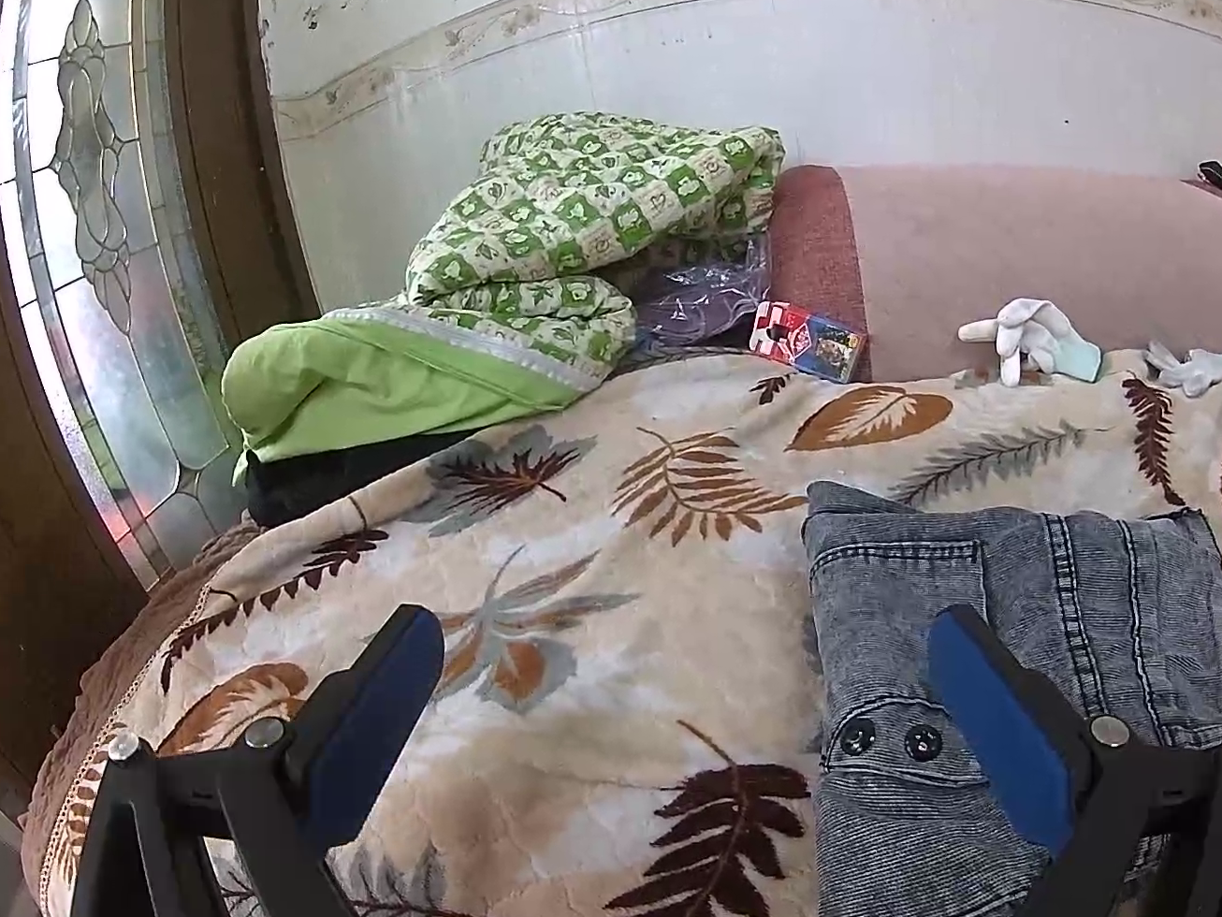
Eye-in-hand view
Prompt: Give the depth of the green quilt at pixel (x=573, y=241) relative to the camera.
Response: It's roughly 54.5 centimetres from the lens.

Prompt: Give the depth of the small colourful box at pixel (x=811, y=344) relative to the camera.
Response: It's roughly 58.5 centimetres from the lens.

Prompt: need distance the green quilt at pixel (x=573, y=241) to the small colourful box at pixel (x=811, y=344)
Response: Around 26.7 centimetres.

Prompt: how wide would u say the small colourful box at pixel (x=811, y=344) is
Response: Somewhere near 6.0 centimetres.

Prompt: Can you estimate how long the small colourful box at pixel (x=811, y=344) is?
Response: Around 12.1 centimetres long.

